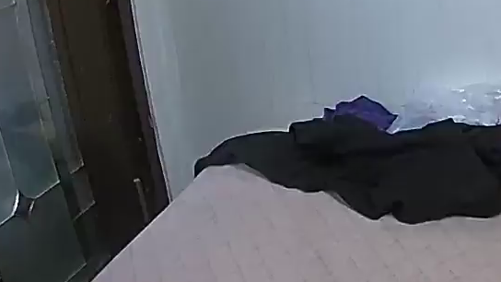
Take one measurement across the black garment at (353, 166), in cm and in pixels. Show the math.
Real span ≈ 13.8 cm
Edges: (352, 207), (356, 118)
Span in the image = √((356 - 352)² + (207 - 118)²) = 89 px
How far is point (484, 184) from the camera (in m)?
0.767
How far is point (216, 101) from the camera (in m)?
1.249
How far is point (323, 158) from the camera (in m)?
0.880
